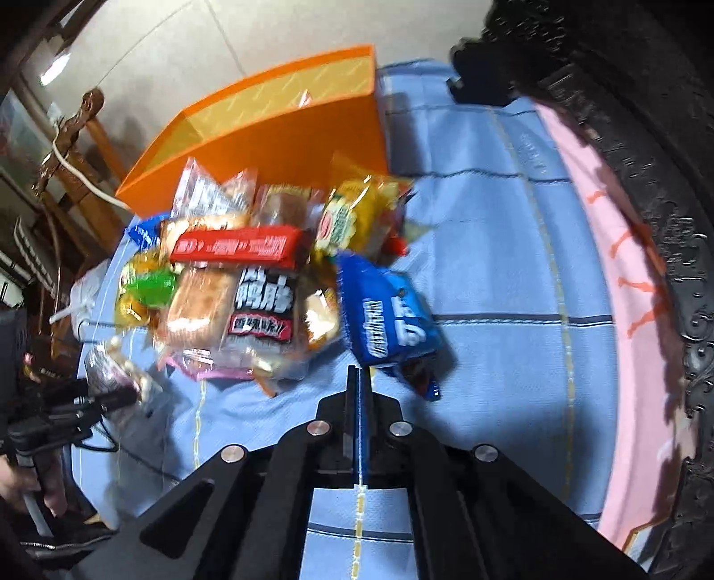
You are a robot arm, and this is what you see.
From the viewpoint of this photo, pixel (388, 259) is 0.230 m away.
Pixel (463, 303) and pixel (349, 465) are 0.165 m apart.
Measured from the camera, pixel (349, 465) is 0.066 m away.
